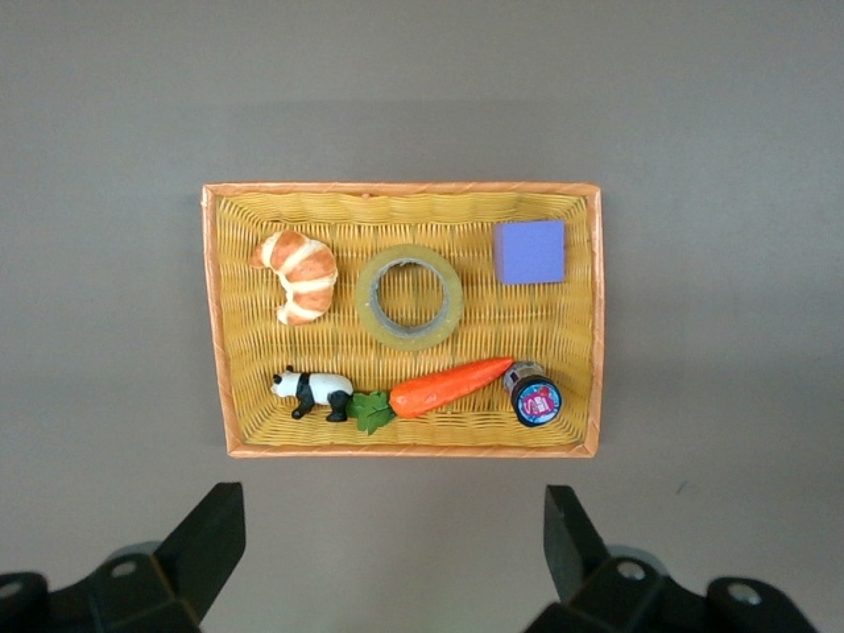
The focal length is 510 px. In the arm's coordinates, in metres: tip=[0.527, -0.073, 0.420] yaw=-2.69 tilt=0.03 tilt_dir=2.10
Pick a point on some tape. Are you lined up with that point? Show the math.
Tape: pixel (400, 336)
Spot straight below the gripper: (416, 338)
Offset right in the image ≈ -0.017 m
Offset up in the image ≈ 0.002 m
Image right, in the arm's axes = (cos(yaw), sin(yaw)) = (cos(-2.69), sin(-2.69)) = (-0.900, -0.436)
Image up, in the arm's axes = (-sin(yaw), cos(yaw)) = (0.436, -0.900)
Move = offset right × image right + offset up × image up = -0.017 × (-0.900, -0.436) + 0.002 × (0.436, -0.900) = (0.016, 0.006) m
Goal = tip + move = (0.527, -0.073) + (0.016, 0.006) = (0.543, -0.067) m
Length of the move = √(0.016² + 0.006²) = 0.017 m
Lined up (within 0.02 m)? 0.017 < 0.02, so yes
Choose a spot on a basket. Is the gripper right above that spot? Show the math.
Basket: pixel (549, 323)
Spot straight below the gripper: (416, 338)
Offset right in the image ≈ 0.150 m
Offset up in the image ≈ 0.009 m
Image right, in the arm's axes = (cos(yaw), sin(yaw)) = (cos(-2.69), sin(-2.69)) = (-0.900, -0.436)
Image up, in the arm's axes = (-sin(yaw), cos(yaw)) = (0.436, -0.900)
Move = offset right × image right + offset up × image up = 0.150 × (-0.900, -0.436) + 0.009 × (0.436, -0.900) = (-0.131, -0.073) m
Goal = tip + move = (0.527, -0.073) + (-0.131, -0.073) = (0.396, -0.146) m
Length of the move = √((-0.131)² + (-0.073)²) = 0.150 m
Lined up (within 0.02 m)? 0.150 ≥ 0.02, so no
